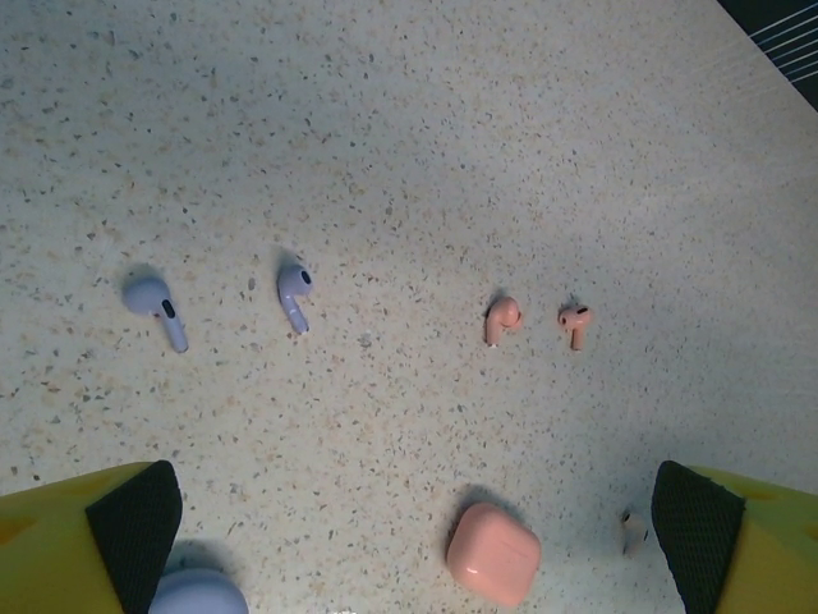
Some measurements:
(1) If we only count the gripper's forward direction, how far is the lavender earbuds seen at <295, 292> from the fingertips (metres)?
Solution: 0.138 meters.
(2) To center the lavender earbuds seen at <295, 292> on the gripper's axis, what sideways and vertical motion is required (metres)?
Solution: Left by 0.056 meters; down by 0.025 meters.
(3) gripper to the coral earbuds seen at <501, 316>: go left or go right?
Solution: Right.
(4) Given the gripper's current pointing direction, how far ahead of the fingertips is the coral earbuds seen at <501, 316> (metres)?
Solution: 0.197 meters.
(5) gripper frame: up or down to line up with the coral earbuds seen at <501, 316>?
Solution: Down.
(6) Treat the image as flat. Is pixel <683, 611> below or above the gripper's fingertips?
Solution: Below.
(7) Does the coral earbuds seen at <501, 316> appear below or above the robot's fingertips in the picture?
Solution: Above.
